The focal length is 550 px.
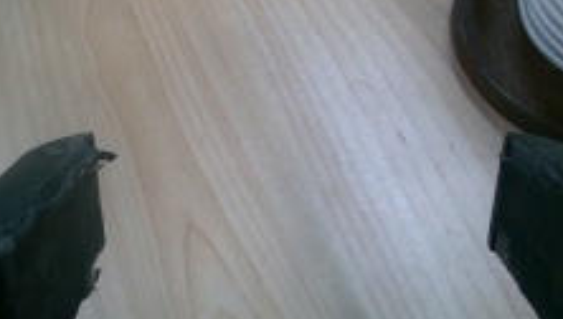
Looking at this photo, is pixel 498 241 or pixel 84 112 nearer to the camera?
pixel 498 241

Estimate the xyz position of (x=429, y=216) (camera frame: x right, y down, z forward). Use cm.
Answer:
(4.8, 1.8, 18.4)

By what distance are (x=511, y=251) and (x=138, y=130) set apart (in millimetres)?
145

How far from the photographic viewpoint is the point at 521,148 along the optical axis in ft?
0.303

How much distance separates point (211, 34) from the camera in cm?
22.2

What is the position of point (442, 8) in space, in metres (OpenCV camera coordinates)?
(0.064, -0.060, 0.221)

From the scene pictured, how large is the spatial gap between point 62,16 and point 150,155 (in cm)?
8.3

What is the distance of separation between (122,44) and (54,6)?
0.041 meters

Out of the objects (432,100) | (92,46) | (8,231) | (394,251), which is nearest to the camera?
(8,231)

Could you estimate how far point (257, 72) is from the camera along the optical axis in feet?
0.699

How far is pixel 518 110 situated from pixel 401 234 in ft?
0.190

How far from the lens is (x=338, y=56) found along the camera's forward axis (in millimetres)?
214

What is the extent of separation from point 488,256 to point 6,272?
0.495ft

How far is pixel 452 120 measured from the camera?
7.84 inches

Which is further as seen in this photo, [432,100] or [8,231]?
[432,100]

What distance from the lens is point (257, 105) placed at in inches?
8.14

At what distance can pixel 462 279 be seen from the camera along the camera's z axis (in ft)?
0.574

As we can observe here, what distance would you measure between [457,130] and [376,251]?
0.176 feet

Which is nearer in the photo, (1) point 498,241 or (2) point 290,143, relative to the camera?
(1) point 498,241

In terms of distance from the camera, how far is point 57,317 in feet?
0.252

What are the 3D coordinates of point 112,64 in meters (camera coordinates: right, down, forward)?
(-0.069, -0.039, 0.219)

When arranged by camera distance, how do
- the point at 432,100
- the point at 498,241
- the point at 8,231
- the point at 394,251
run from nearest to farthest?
the point at 8,231, the point at 498,241, the point at 394,251, the point at 432,100

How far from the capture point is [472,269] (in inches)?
6.93
